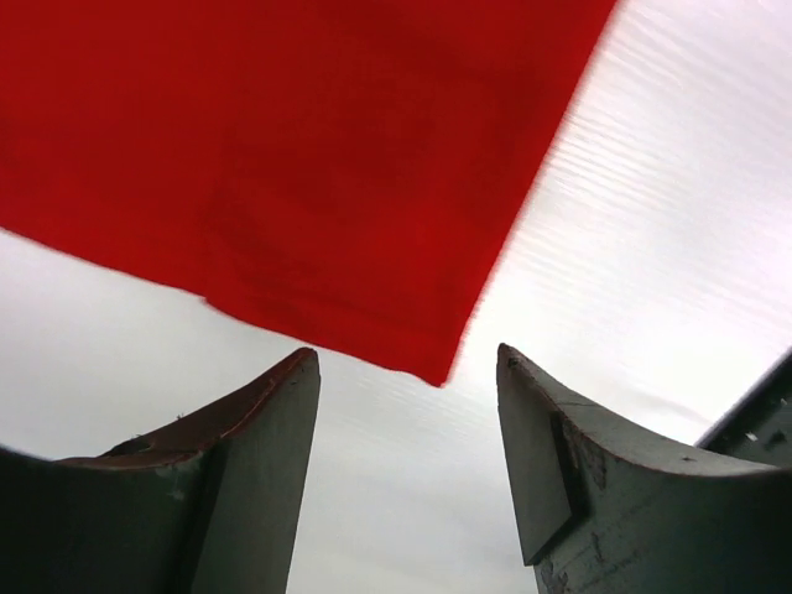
Q: Give the depth of the red cloth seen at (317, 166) relative to the camera. [inches]
A: 7.4 inches
Q: Operator question: is the red cloth to the gripper's left in this view?
A: Yes
